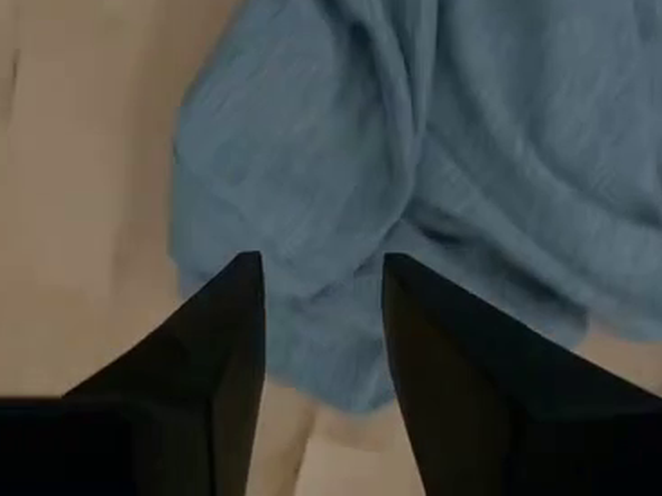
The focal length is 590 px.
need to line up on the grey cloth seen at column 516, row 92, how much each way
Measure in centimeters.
7.6 centimeters right, then 1.1 centimeters up
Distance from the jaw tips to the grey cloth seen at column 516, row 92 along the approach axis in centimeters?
10.6 centimeters
